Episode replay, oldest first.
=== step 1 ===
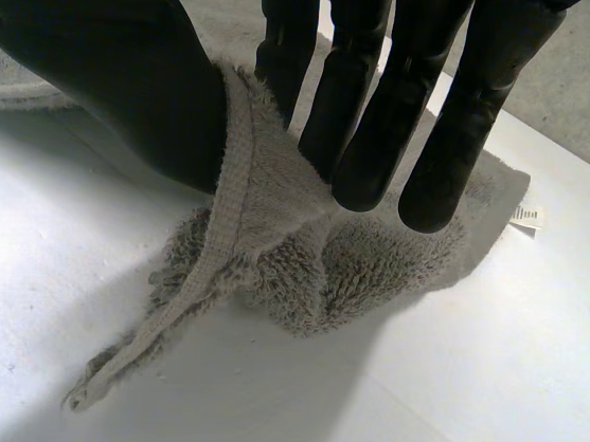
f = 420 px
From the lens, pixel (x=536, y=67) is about 21.4 inches away.
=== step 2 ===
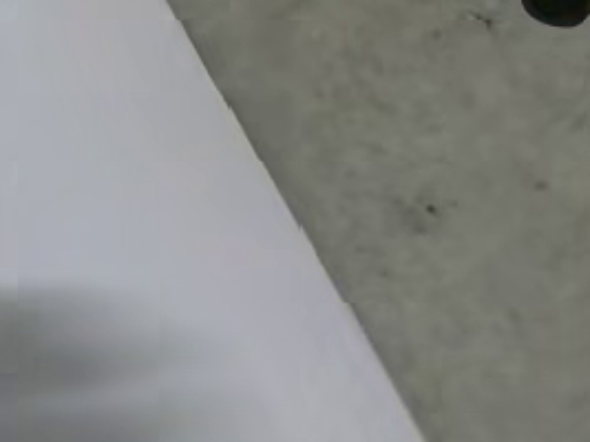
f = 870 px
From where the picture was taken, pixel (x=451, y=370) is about 20.6 inches away.
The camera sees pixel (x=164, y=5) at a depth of 23.9 inches.
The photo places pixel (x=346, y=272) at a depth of 21.8 inches.
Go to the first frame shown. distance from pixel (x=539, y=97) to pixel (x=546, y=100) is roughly 0.3 inches
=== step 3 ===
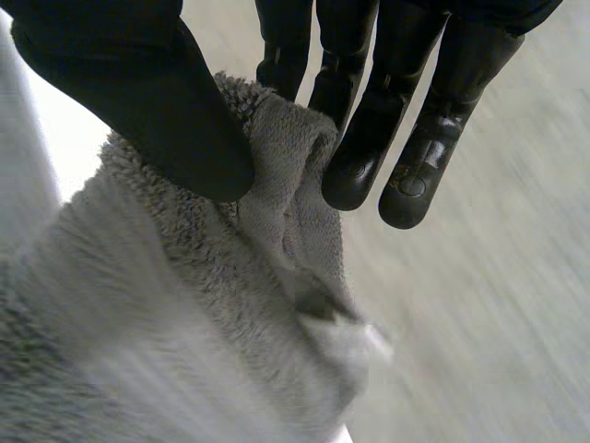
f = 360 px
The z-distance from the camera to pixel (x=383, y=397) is 21.3 inches.
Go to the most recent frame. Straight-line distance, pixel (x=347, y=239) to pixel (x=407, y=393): 9.6 inches.
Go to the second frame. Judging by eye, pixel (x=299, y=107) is 22.7 inches from the camera.
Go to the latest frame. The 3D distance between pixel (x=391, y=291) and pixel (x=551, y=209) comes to 9.7 inches.
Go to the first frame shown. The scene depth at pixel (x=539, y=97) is 21.9 inches.
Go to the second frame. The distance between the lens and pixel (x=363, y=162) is 21.9 inches.
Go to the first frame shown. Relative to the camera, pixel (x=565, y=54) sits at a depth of 20.6 inches.
